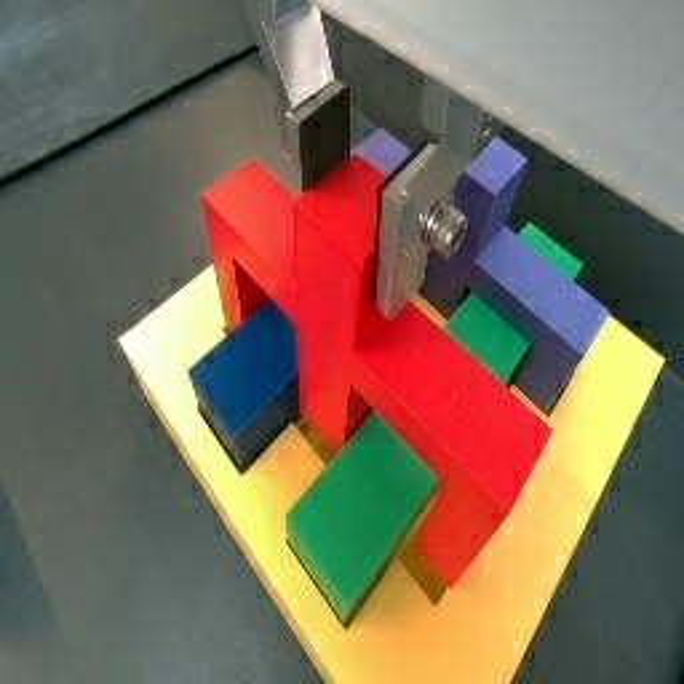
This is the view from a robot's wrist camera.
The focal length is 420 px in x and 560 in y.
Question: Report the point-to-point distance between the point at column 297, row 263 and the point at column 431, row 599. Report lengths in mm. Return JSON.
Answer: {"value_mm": 131}

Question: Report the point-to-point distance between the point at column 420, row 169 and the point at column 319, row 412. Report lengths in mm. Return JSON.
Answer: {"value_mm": 108}

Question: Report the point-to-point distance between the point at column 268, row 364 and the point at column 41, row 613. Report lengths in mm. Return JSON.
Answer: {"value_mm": 164}

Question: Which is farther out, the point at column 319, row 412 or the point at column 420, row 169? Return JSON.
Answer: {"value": "point at column 319, row 412"}

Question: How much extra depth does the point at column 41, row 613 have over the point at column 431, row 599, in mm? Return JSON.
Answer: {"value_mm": 33}

